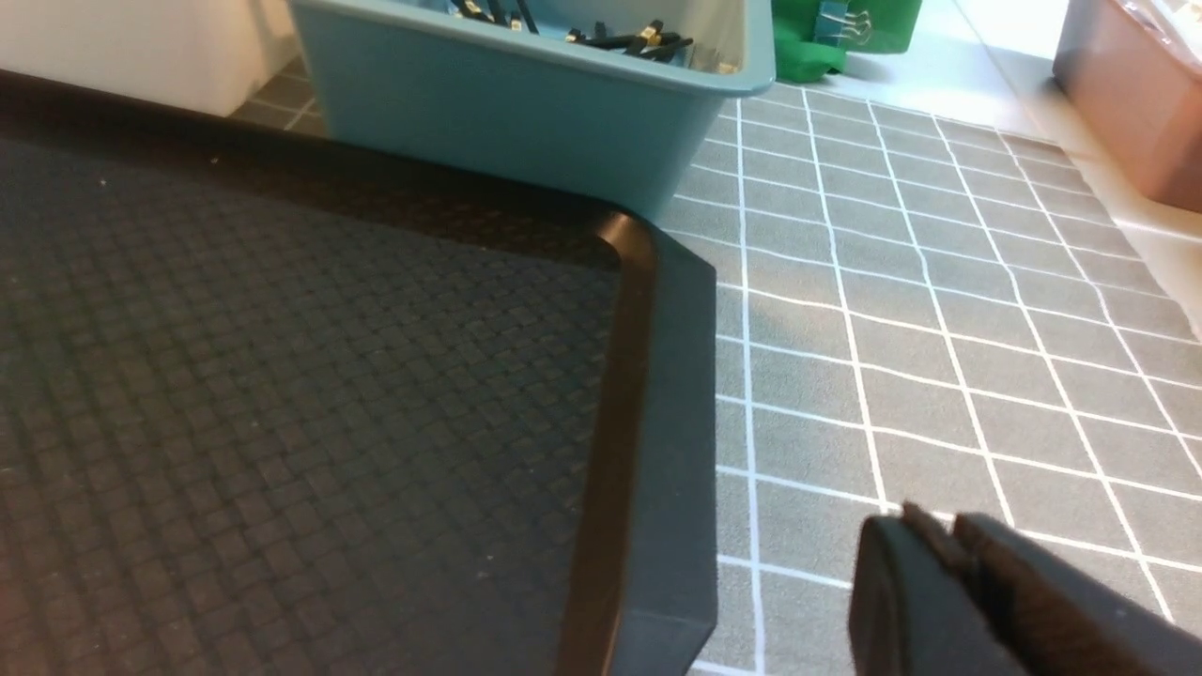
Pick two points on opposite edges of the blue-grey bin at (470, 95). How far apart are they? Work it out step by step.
True span ≈ 18.4 cm
Edge pixels: (323, 109), (718, 109)
Span in the image = 718 - 323 = 395 px
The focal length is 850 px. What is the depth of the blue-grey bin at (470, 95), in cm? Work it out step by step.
Depth = focal length * true span / span in the image = 850 * 18.4 / 395 = 39.6 cm
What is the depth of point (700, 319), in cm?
31.5
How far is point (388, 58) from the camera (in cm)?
36.9
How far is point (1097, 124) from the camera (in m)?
0.702
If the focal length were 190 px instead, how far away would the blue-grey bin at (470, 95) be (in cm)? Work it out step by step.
Depth = focal length * true span / span in the image = 190 * 18.4 / 395 = 8.9 cm
